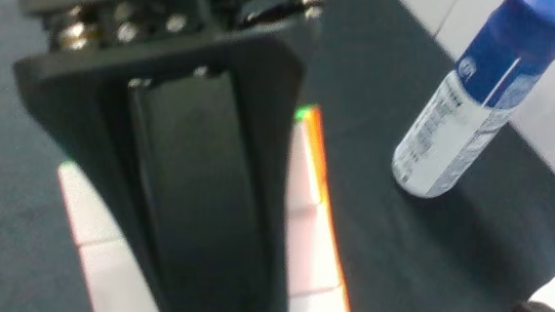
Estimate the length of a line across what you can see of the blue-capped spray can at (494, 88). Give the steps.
Actual size ≈ 4.4 cm
Opposite edges: (456, 62), (518, 104)
Size in the image = √((518 − 456)² + (104 − 62)²) = 75 px
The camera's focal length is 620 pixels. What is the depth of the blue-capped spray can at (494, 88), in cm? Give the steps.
Distance = focal length × actual size / size in the image = 620 × 4.4 / 75 = 36.4 cm
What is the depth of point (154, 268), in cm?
12.8
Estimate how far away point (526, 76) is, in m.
0.35
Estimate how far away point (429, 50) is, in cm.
55.1
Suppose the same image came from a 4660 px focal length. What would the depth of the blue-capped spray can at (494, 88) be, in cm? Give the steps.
Distance = focal length × actual size / size in the image = 4660 × 4.4 / 75 = 273.4 cm
